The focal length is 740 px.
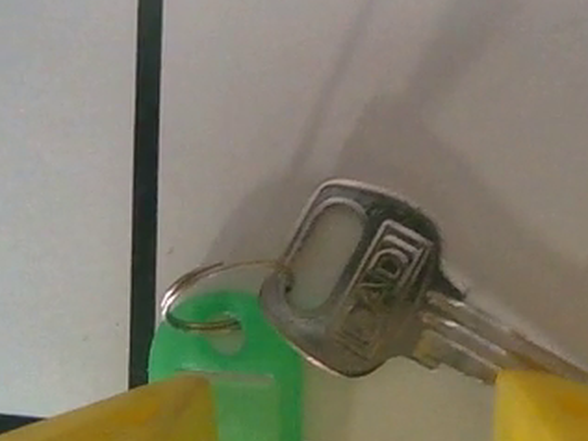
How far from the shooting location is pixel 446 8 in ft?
0.315

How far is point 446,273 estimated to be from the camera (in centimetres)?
9.9

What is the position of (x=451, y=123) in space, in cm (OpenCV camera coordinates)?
(2.1, -1.3, 9.7)

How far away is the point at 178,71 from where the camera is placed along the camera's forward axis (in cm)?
10.6

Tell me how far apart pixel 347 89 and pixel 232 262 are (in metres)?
0.029

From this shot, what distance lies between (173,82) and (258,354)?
0.040m

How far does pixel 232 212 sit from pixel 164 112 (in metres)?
0.018

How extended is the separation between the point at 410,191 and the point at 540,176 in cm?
1.7

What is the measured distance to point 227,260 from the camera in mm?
106

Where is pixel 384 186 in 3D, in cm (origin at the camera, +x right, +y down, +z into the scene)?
(1.2, -0.5, 10.0)

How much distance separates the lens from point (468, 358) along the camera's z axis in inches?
3.89

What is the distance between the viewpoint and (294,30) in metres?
0.101

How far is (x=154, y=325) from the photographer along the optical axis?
110 mm

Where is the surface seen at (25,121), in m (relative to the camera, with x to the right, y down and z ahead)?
(-0.041, -0.015, 0.112)

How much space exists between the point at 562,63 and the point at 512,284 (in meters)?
0.030

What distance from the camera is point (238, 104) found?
10.4 centimetres

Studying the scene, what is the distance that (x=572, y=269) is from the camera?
9.5 cm
